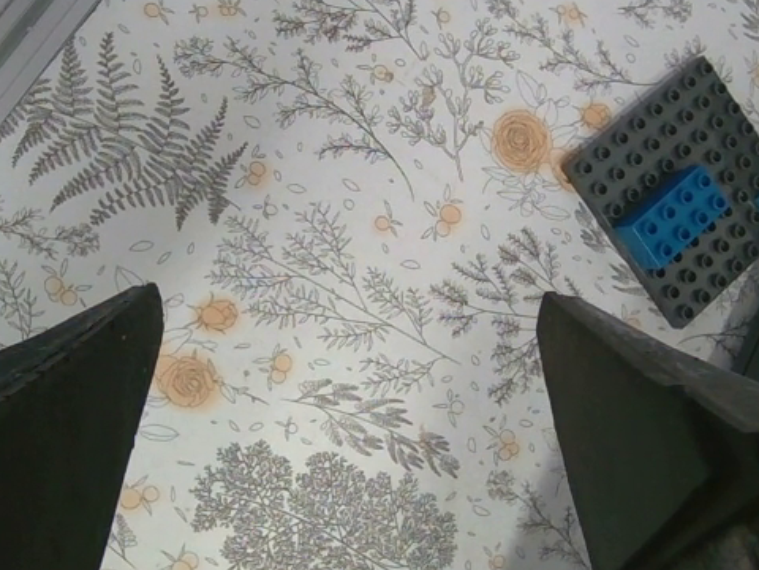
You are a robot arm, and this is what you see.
Operator: What's the physical length of the blue brick @ (680, 209)?
Robot: ~0.067 m
Operator: What's the depth to the dark studded baseplate?
Robot: ~0.437 m
Operator: How far into the scene is the floral cloth, counting from the camera?
Robot: ~0.412 m
